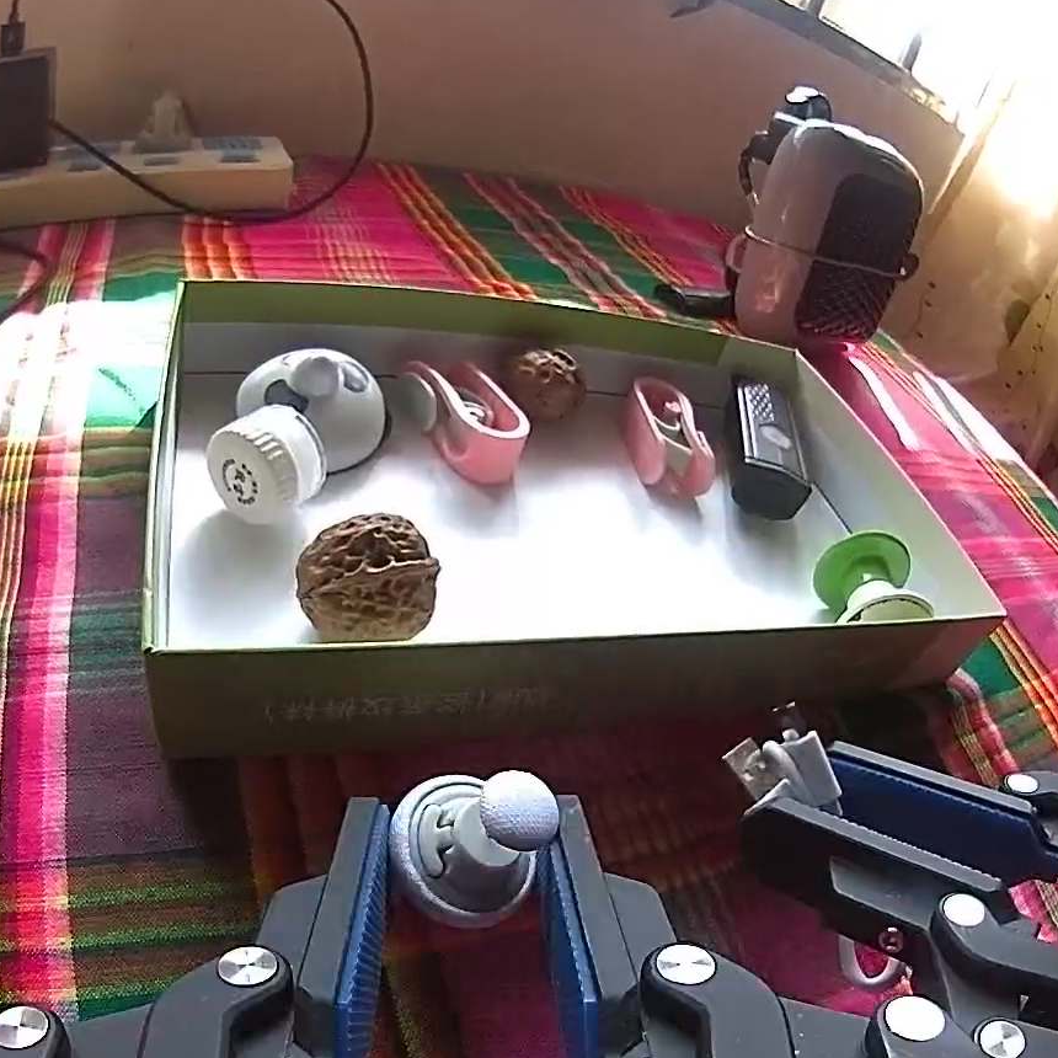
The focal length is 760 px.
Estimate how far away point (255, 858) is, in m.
0.137
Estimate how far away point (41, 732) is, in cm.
14.2
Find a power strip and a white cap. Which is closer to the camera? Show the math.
Power strip: at (224, 171), depth ≈ 32.6 cm
White cap: at (265, 459), depth ≈ 17.3 cm
Compare the depths: 17.3 < 32.6
Closer to the camera: white cap
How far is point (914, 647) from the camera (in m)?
0.188
